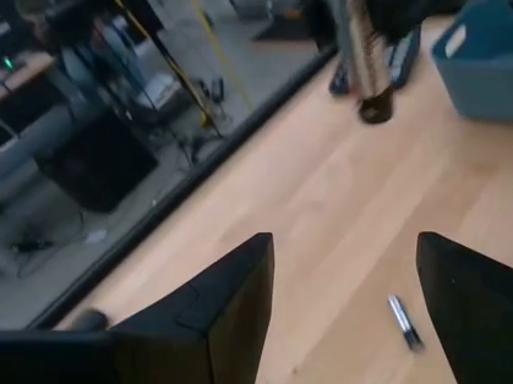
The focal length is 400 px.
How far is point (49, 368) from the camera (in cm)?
3.6
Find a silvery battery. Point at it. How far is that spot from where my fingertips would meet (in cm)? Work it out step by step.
Where the fingertips would meet: pixel (344, 251), depth ≈ 11.0 cm
Silvery battery: pixel (404, 323), depth ≈ 30.0 cm
Forward = object depth - fingertip depth = 30.0 - 11.0 = 19.0 cm
Right of the fingertips ≈ 6.3 cm
Down from the fingertips ≈ 8.8 cm
Distance = √(forward² + right² + down²) = √(19.0² + 6.3² + 8.8²) = 21.9 cm
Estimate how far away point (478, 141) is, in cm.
41.0
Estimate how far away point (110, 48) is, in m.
3.003
